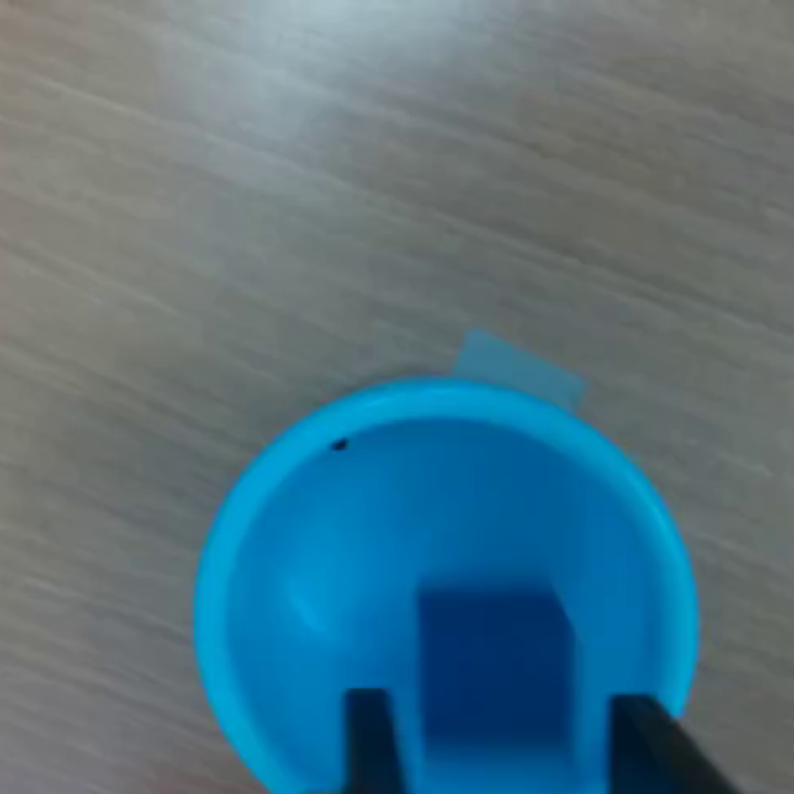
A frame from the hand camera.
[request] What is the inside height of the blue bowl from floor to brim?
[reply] roughly 2.7 inches
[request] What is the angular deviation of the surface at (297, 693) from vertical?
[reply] roughly 0°
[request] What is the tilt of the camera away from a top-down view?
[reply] roughly 9°
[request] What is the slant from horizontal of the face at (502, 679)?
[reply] roughly 67°
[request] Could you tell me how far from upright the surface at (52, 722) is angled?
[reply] roughly 90°
